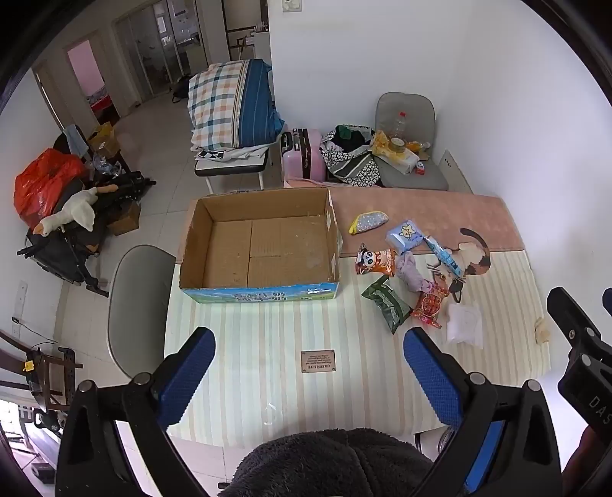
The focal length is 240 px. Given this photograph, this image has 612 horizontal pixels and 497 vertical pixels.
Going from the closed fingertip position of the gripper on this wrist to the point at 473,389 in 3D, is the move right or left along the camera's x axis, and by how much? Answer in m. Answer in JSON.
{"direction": "right", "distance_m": 0.062}

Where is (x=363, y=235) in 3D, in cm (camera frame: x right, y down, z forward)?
(15.1, -6.5, 62.0)

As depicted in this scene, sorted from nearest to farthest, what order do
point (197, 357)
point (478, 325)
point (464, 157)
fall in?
point (197, 357)
point (478, 325)
point (464, 157)

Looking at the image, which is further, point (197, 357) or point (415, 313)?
point (415, 313)

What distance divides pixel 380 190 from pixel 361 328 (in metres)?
0.432

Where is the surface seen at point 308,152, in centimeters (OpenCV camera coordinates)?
(0.4, -55.1, 112.1)

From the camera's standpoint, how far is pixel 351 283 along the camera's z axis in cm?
56.0

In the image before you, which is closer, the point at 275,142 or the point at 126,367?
the point at 126,367

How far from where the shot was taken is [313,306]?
535 mm

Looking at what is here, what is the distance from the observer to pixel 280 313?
528mm

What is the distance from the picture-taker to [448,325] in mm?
482

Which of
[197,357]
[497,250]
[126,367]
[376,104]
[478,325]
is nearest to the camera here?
[197,357]

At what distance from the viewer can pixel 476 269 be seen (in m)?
0.574

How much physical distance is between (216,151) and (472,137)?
1.359 meters

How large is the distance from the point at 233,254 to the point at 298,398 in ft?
1.269

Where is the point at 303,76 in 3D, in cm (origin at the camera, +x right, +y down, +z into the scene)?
(-2.4, -95.8, 95.1)

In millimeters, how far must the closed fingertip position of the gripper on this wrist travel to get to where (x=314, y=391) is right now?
406

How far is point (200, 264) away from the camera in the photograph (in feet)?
1.792

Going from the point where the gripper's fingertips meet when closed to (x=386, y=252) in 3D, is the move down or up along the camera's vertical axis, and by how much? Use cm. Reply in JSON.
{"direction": "up", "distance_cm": 5.3}

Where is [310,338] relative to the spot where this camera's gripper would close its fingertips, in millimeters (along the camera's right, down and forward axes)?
(5, 141, 372)

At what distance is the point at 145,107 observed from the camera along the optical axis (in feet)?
8.833

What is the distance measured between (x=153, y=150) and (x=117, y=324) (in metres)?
2.483

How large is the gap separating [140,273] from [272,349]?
15.37 inches

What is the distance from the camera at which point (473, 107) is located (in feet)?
2.451

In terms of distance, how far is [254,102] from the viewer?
102.2cm

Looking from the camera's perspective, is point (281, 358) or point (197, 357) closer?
point (197, 357)

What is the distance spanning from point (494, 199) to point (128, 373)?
1.322m
